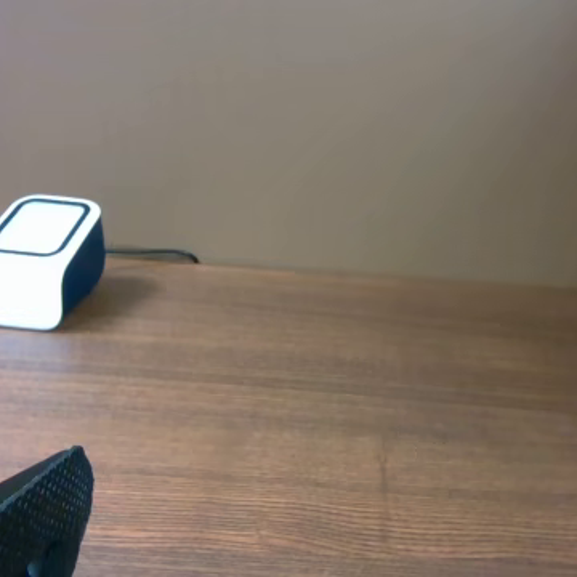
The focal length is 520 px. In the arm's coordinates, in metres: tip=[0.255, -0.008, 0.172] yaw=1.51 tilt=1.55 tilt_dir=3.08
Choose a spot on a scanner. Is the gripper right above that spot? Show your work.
Scanner: at (32, 262)
Going straight down, the gripper lands: below the picture
Gap right in the picture ≈ -0.261 m
Gap up in the picture ≈ 0.342 m
Picture right, in the arm's axes = (cos(yaw), sin(yaw)) = (cos(1.51), sin(1.51)) = (0.061, 0.998)
Picture up, in the arm's axes = (-sin(yaw), cos(yaw)) = (-0.998, 0.061)
Move = gap right × picture right + gap up × picture up = -0.261 × (0.061, 0.998) + 0.342 × (-0.998, 0.061) = (-0.357, -0.240) m
Target = tip + move = (0.255, -0.008) + (-0.357, -0.240) = (-0.102, -0.248) m
Distance to move = √((-0.357)² + (-0.240)²) = 0.430 m
Lined up (within 0.02 m)? 0.430 ≥ 0.02, so no
